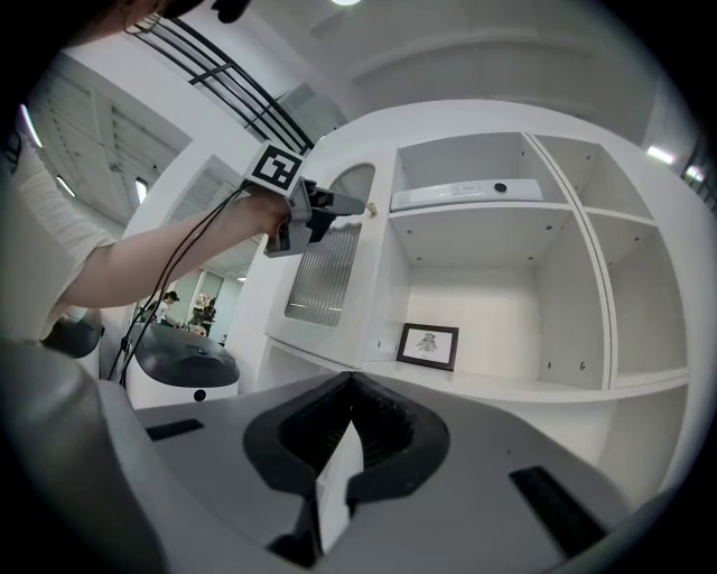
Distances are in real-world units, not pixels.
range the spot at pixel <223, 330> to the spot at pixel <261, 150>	6.323 metres
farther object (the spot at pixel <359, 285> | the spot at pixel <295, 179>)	the spot at pixel <359, 285>
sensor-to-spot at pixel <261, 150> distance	0.170 metres
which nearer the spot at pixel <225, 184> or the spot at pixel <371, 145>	the spot at pixel <371, 145>
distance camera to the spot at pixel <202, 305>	4.213 metres
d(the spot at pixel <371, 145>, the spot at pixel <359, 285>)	1.280 metres
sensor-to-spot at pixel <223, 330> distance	4.606 metres
